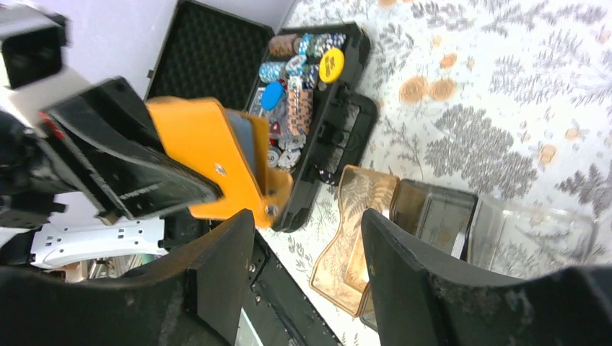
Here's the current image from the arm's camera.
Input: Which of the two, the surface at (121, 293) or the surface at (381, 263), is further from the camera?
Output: the surface at (381, 263)
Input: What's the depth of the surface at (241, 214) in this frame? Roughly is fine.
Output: 131mm
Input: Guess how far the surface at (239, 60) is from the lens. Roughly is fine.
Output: 619mm
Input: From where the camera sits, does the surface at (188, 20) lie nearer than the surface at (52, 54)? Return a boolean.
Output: false
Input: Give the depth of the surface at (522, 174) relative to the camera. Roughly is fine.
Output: 314mm
